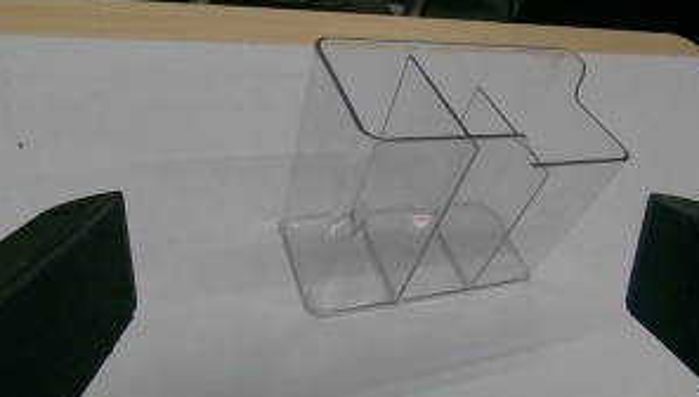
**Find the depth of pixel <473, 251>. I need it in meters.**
0.228 m

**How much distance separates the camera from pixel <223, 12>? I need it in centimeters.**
43.2 cm

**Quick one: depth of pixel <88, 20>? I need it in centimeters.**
38.1 cm

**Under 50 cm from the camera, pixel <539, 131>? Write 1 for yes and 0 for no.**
1

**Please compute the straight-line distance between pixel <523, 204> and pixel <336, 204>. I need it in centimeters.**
8.1 cm

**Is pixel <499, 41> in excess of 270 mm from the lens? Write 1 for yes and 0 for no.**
1

